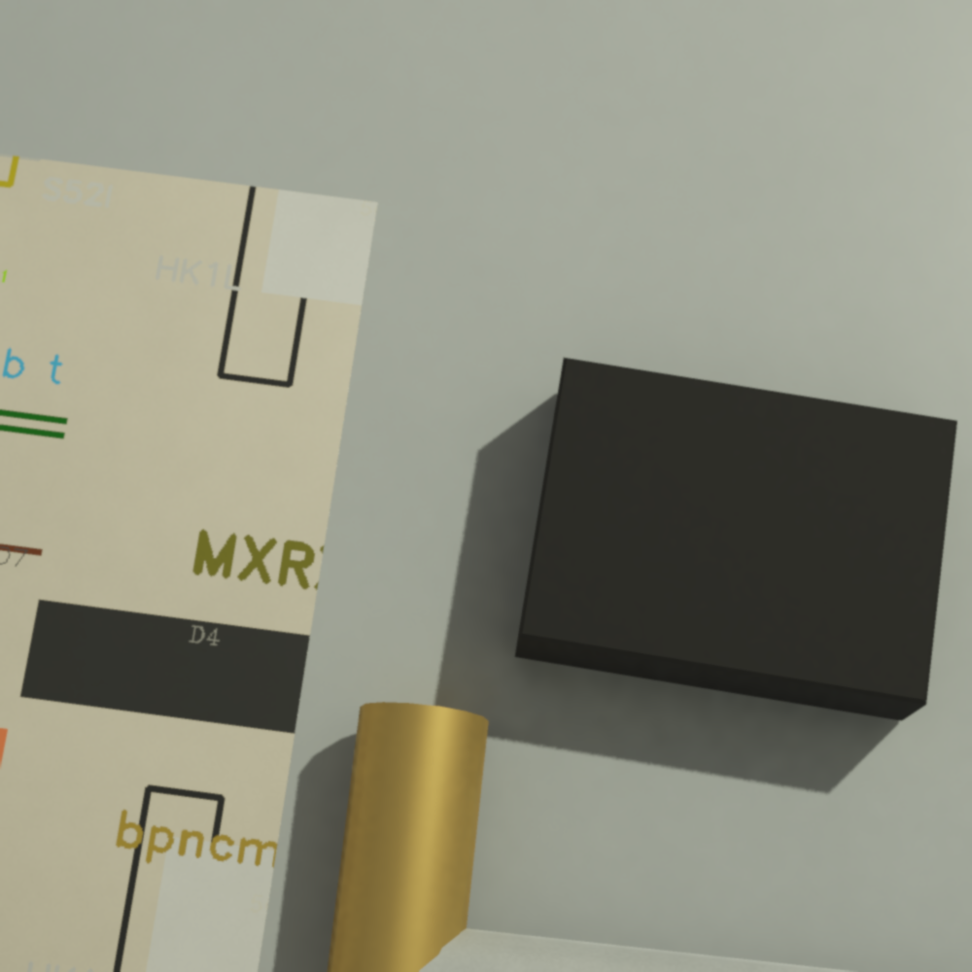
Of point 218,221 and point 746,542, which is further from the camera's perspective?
point 218,221

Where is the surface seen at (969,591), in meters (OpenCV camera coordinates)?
(0.106, 0.023, 0.442)

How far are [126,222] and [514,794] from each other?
15.7 centimetres

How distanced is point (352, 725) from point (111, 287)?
11.4 cm

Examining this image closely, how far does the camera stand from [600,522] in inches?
16.50

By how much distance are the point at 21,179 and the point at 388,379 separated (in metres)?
0.097

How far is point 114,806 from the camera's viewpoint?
0.428 meters

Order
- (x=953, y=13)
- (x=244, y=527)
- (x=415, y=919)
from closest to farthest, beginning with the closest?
(x=415, y=919), (x=244, y=527), (x=953, y=13)

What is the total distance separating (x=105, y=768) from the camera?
43.0 cm

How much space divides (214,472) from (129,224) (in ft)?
0.205

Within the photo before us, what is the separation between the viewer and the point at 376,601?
44.0 cm

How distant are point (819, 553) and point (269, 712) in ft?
0.399

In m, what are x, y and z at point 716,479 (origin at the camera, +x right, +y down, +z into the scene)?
(0.048, -0.001, 0.422)

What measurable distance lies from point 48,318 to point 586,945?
7.21 inches

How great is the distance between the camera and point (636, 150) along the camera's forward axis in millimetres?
468

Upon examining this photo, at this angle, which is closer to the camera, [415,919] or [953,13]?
[415,919]

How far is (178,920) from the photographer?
16.61 inches

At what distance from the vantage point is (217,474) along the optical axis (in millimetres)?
447

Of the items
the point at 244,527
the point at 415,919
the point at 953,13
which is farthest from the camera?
the point at 953,13

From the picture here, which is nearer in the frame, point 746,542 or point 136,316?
point 746,542

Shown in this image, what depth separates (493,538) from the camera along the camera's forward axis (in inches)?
17.48

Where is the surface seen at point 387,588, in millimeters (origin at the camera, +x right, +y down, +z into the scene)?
(-22, 22, 441)

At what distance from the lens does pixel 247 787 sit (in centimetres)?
42.9
